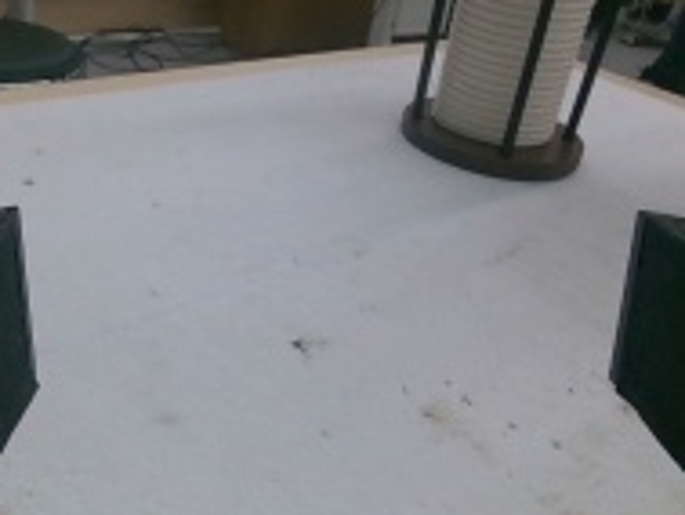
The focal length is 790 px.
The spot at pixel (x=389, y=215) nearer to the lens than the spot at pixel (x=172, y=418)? no
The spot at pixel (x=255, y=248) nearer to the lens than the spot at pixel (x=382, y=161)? yes
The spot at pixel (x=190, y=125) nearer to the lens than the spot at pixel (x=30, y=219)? no
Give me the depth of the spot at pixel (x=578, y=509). roughly 23.4 cm
